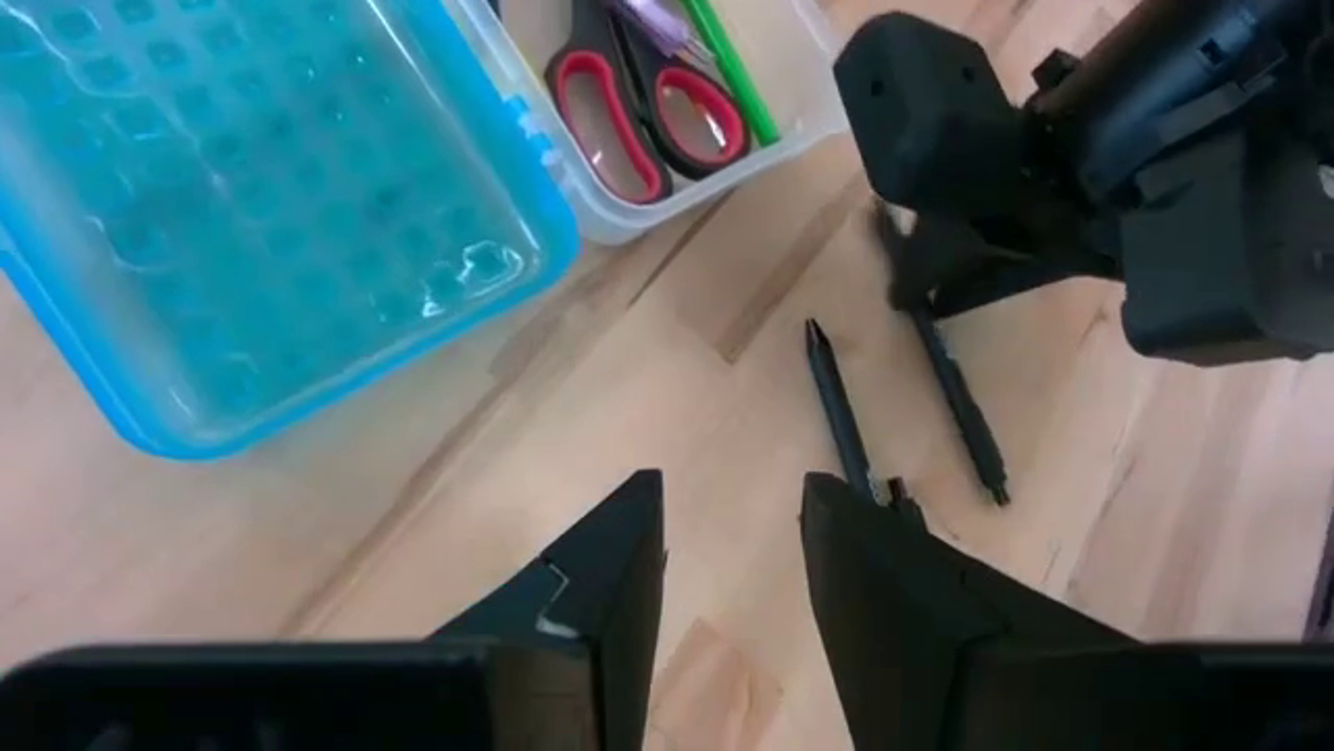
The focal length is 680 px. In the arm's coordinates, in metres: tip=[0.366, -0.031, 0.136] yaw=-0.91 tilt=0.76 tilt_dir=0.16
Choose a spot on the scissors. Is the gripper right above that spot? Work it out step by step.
Scissors: at (609, 53)
Where the gripper would land: (544, 544)
Error right in the image ≈ 0.008 m
Error up in the image ≈ 0.178 m
Image right, in the arm's axes = (cos(yaw), sin(yaw)) = (cos(-0.91), sin(-0.91)) = (0.614, -0.790)
Image up, in the arm's axes = (-sin(yaw), cos(yaw)) = (0.790, 0.614)
Move = error right * image right + error up * image up = 0.008 * (0.614, -0.790) + 0.178 * (0.790, 0.614) = (0.146, 0.103) m
Goal = tip + move = (0.366, -0.031) + (0.146, 0.103) = (0.512, 0.072) m
Length of the move = sqrt(0.146^2 + 0.103^2) = 0.179 m
Lined up (within 0.02 m)? 0.179 >= 0.02, so no
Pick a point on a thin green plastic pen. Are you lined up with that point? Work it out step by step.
Thin green plastic pen: at (743, 86)
Where the gripper would land: (544, 544)
Error right in the image ≈ 0.064 m
Error up in the image ≈ 0.180 m
Image right, in the arm's axes = (cos(yaw), sin(yaw)) = (cos(-0.91), sin(-0.91)) = (0.614, -0.790)
Image up, in the arm's axes = (-sin(yaw), cos(yaw)) = (0.790, 0.614)
Move = error right * image right + error up * image up = 0.064 * (0.614, -0.790) + 0.180 * (0.790, 0.614) = (0.181, 0.060) m
Goal = tip + move = (0.366, -0.031) + (0.181, 0.060) = (0.547, 0.029) m
Length of the move = sqrt(0.181^2 + 0.060^2) = 0.191 m
Lined up (within 0.02 m)? 0.191 >= 0.02, so no
